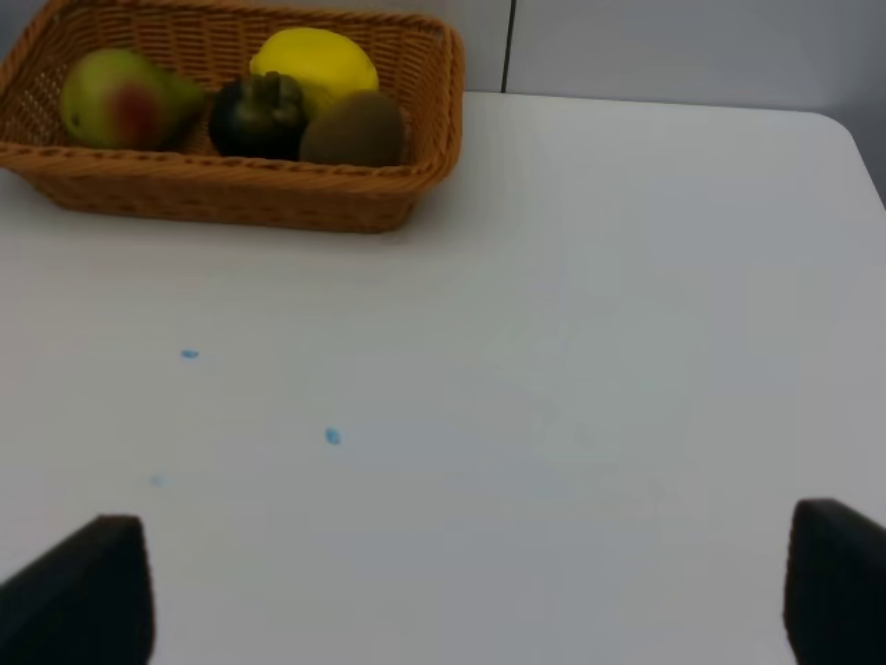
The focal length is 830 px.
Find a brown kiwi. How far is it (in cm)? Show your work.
Pixel: (357, 132)
Endpoints: (309, 125), (404, 131)
Size in the image = √((404 - 309)² + (131 - 125)²) = 95 px
Physical size ≈ 6.8 cm
Distance from the camera = focal length × physical size / size in the image = 830 × 6.8 / 95 = 59.4 cm
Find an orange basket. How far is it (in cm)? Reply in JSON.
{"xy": [204, 40], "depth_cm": 64.7}
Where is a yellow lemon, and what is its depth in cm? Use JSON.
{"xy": [330, 68], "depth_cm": 59.6}
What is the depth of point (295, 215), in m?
0.569
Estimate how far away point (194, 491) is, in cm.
44.3
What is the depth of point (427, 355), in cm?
51.7
